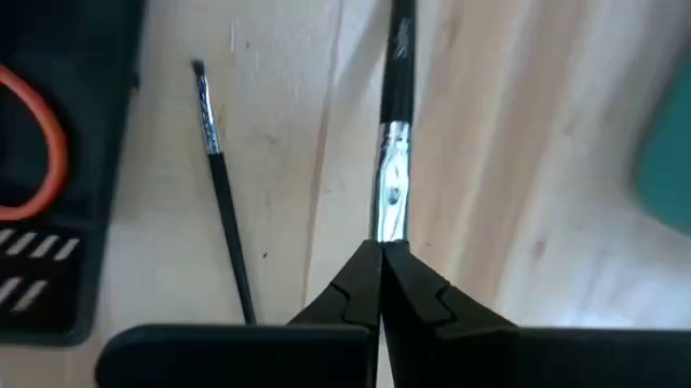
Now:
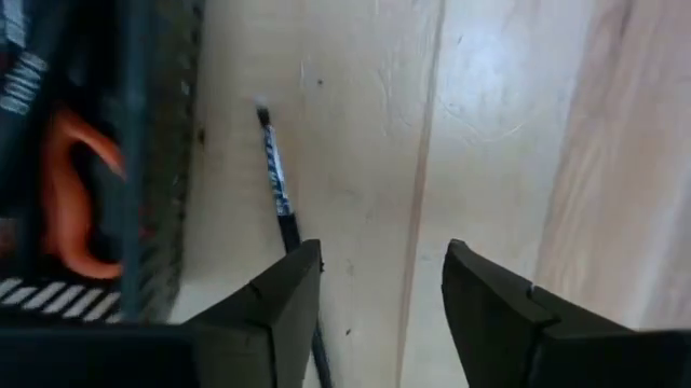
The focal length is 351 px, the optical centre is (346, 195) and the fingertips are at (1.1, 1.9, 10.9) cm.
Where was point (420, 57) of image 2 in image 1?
[326, 36]
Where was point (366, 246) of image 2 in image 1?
[280, 181]
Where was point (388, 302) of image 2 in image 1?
[297, 228]
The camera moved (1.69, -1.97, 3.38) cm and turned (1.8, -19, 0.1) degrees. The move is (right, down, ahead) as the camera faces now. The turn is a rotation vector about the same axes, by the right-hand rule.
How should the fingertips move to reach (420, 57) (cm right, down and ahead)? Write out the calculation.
In image 1: (326, 36)
Lens distortion: small
Without the rotation = (326, 36) rotated by (-1.8, 19, -0.1) degrees = (444, 44)
Parallax in x = 444 - 420 = 24 px
Pixels from centre = 444 - 346 = 98 px
Depth = (focal length × move right - pixels from centre × move ahead) / parallax = (351 × 1.69 - 98 × 3.38) / 24 = (593.19 - 331.24) / 24 = 261.95 / 24 = 10.9 cm
Right of the camera = (x - centre x) × depth / focal length = (420 - 346) × 10.9 / 351 = 2.3 cm
Down from the camera = (y - centre y) × depth / focal length = (57 - 195) × 10.9 / 351 = -4.3 cm
From the fingertips = (right, down, depth) - fingertips = (2.3, -4.3, 10.9) - (1.1, 1.9, 10.9) = (1.2, -6.2, 0.0) cm
Would the fingertips close on that exact spot? no
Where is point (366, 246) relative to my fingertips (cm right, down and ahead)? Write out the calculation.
In image 1: (280, 181)
Lens distortion: small
Without the rotation = (280, 181) rotated by (-1.8, 19, -0.1) degrees = (398, 192)
Parallax in y = 192 - 246 = -54 px
Pixels from centre = 192 - 195 = -3 px
Depth = (focal length × move down - pixels from centre × move ahead) / parallax = (351 × (-1.97) - (-3) × 3.38) / (-54) = (-691.47 - (-10.14)) / (-54) = -681.33 / (-54) = 12.6 cm
Right of the camera = (x - centre x) × depth / focal length = (366 - 346) × 12.6 / 351 = 0.7 cm
Down from the camera = (y - centre y) × depth / focal length = (246 - 195) × 12.6 / 351 = 1.8 cm
From the fingertips = (right, down, depth) - fingertips = (0.7, 1.8, 12.6) - (1.1, 1.9, 10.9) = (-0.4, -0.1, 1.7) cm
Would the fingertips close on that exact spot? no
